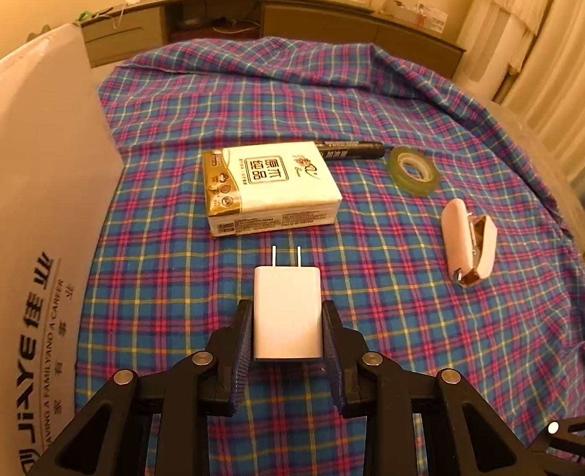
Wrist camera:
I wonder if the white charger at [287, 313] is further away from the camera than the plaid cloth at [244, 96]. Yes or no?
Answer:
No
I wonder if pixel [141, 96] is further away from the camera than pixel [303, 280]. Yes or no?
Answer:
Yes
I wonder if pixel [330, 145] is further away from the camera than pixel [278, 448]. Yes or no?
Answer:
Yes
I wonder if pixel [128, 136] is further away from the camera than pixel [166, 333]. Yes or no?
Answer:
Yes
Depth reading at pixel [355, 377]? Answer in a sentence.
Answer:
The depth is 2.8 inches.
Measure how far pixel [278, 448] and pixel [166, 333] are from each other. Tell me briefly.
Answer:
Close to 3.1 inches.
Find the real distance, not the image one, between the white charger at [287, 313] and the plaid cloth at [244, 96]. Tell me briefly.
Answer:
Roughly 8.1 inches in a straight line.
